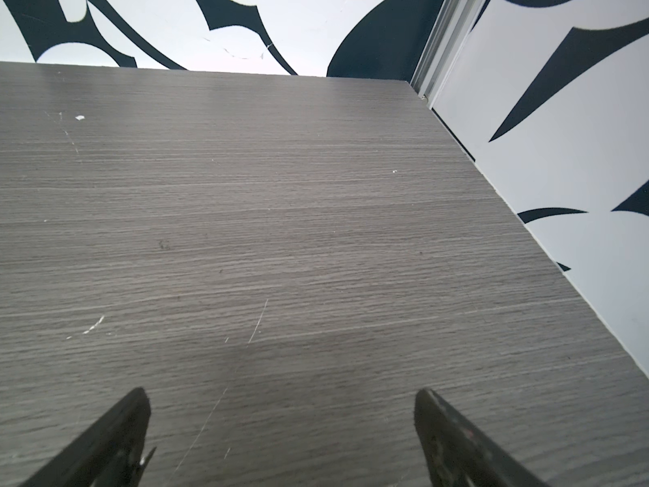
Point (121, 331) — depth?
[A] 34.2 centimetres [B] 14.0 centimetres [C] 21.9 centimetres
=> B
Give the depth of point (600, 176) relative to the camera.
[A] 3.5 centimetres [B] 27.4 centimetres [C] 13.9 centimetres [D] 7.0 centimetres
=> B
How far away from the viewer does point (476, 191) sit?
[A] 2.9 centimetres [B] 13.6 centimetres [C] 29.3 centimetres [D] 6.3 centimetres
=> C
Please report the distance between the lens and point (70, 392).
[A] 12.1 centimetres [B] 6.1 centimetres
=> A
